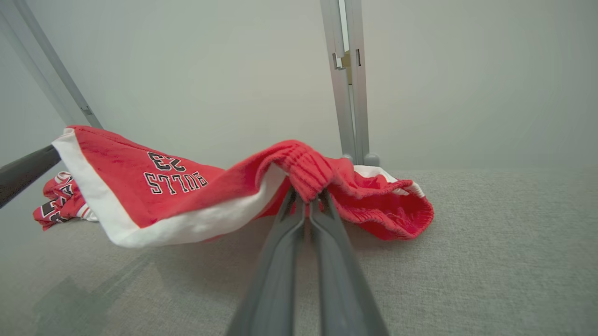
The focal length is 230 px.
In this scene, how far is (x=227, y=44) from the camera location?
1.907ft

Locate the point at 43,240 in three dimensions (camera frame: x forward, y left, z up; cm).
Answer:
(37.0, 43.5, -12.5)

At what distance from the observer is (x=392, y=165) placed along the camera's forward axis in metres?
0.622

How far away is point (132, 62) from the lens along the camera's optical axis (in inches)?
27.65

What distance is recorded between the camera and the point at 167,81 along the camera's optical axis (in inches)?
27.62

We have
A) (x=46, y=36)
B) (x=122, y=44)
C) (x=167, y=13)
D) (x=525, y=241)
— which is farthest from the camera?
(x=46, y=36)

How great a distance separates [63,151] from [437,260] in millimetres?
337

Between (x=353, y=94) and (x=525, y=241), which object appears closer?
(x=525, y=241)

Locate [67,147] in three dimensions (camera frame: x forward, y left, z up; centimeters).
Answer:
(19.8, 20.7, 1.8)

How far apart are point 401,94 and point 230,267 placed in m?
0.495

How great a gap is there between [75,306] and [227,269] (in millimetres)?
171

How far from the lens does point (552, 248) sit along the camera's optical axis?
17.9 centimetres

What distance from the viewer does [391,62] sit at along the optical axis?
1.619 feet

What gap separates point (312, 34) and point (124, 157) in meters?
0.454

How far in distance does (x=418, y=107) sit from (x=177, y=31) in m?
0.643

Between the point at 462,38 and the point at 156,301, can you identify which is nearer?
the point at 156,301

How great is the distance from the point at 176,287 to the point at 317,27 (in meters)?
0.532

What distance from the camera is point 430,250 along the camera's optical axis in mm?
201

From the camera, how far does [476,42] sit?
1.400 ft

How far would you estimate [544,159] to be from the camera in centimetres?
49.0

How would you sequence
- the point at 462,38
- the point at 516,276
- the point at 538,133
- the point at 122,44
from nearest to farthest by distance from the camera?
the point at 516,276 < the point at 462,38 < the point at 538,133 < the point at 122,44

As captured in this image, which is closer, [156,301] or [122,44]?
[156,301]

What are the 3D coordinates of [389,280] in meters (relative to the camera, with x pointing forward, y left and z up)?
(0.186, -0.073, -0.092)
